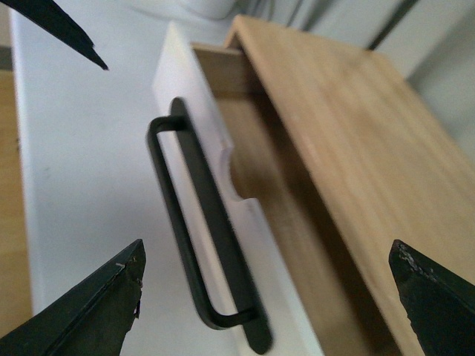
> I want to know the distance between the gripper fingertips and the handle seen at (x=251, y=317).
~10.1 cm
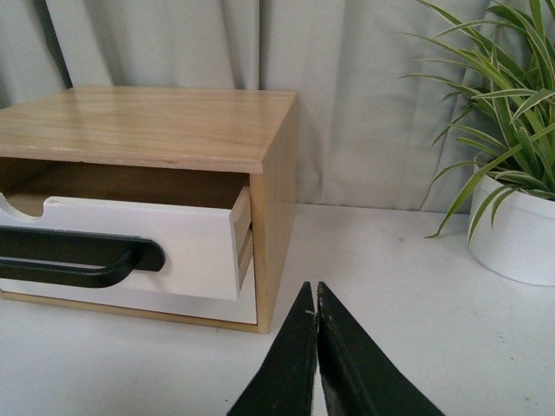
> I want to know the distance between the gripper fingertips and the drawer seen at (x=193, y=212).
~15.2 cm
